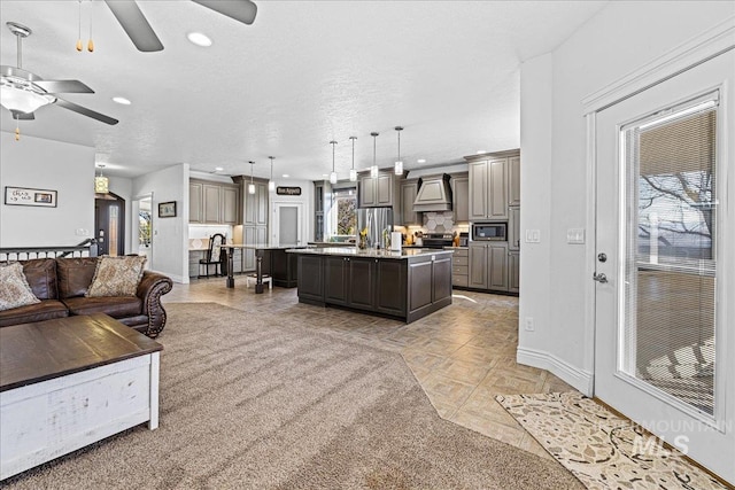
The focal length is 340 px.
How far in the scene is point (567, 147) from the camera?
8.46 feet

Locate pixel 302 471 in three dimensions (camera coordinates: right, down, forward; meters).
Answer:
(-0.30, 1.05, 1.57)

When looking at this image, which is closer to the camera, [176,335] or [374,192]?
[176,335]

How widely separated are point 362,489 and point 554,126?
9.30ft

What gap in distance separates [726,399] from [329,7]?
10.1 feet

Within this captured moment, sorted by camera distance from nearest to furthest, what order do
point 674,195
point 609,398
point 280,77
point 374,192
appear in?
point 674,195, point 609,398, point 280,77, point 374,192

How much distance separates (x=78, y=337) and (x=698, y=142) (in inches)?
144

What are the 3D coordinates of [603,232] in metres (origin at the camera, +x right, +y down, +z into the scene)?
(1.58, -0.08, 2.26)

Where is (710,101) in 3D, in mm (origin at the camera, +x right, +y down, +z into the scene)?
(1646, -689, 1622)

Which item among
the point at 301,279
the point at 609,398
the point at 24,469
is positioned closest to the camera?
the point at 24,469

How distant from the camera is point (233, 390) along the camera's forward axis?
2.35 meters

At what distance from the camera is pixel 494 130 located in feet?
16.3

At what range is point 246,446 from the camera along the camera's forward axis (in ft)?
5.72

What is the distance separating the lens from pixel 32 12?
2.31 m

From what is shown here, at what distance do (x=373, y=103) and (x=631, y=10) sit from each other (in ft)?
8.11

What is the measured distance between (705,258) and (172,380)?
334cm

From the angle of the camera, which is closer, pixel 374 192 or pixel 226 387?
pixel 226 387

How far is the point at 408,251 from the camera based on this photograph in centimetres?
493

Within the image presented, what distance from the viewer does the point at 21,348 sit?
6.32 feet

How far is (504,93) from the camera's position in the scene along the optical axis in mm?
3662

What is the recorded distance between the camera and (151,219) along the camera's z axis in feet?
28.1

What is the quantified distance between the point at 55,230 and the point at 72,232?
0.74 feet

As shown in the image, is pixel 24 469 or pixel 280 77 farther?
pixel 280 77
